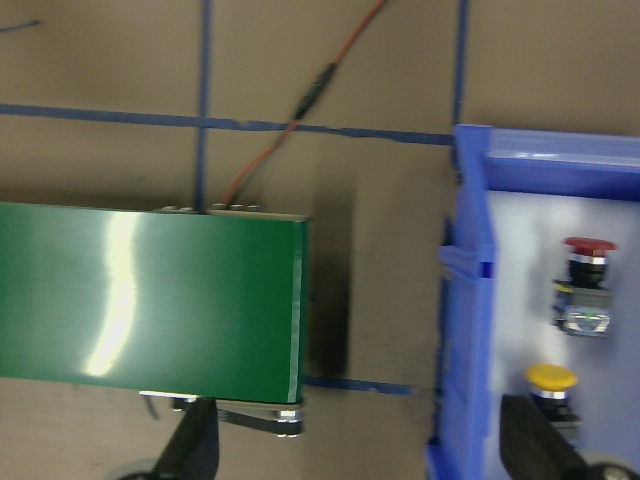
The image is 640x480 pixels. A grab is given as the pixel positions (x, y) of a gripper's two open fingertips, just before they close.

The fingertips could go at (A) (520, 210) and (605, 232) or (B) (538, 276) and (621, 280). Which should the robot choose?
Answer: B

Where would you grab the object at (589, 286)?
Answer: [[543, 286], [614, 289]]

